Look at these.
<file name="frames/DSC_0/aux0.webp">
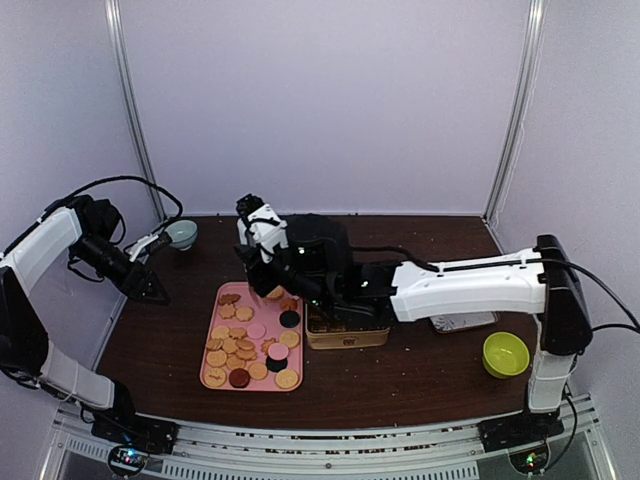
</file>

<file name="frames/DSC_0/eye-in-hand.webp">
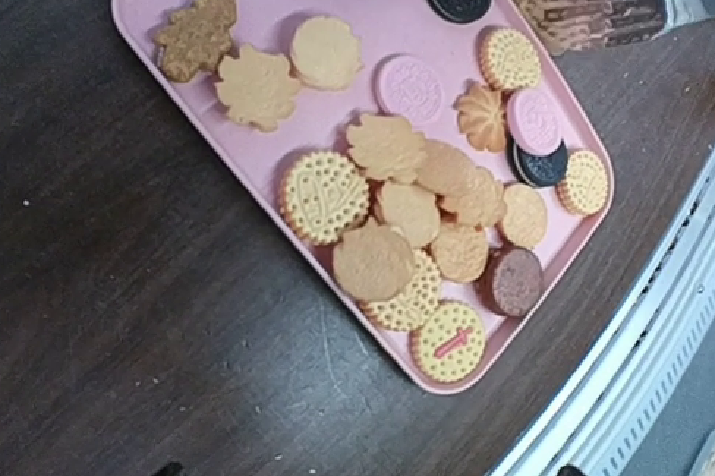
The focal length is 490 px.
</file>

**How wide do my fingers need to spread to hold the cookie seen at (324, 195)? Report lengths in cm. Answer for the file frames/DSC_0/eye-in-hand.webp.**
4.5

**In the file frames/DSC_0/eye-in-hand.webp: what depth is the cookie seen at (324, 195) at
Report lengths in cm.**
24.7

